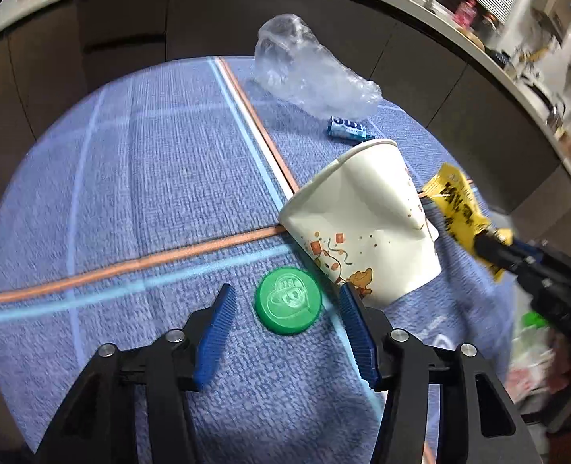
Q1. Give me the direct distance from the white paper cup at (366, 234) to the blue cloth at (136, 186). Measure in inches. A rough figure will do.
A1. 6in

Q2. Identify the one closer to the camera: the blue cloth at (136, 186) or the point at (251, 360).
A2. the point at (251, 360)

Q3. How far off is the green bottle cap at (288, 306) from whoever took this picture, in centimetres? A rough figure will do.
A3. 13cm

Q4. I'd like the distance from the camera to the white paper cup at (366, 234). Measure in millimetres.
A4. 122mm

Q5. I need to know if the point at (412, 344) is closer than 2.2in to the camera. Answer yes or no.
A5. no

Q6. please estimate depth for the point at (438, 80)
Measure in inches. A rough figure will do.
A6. 25in

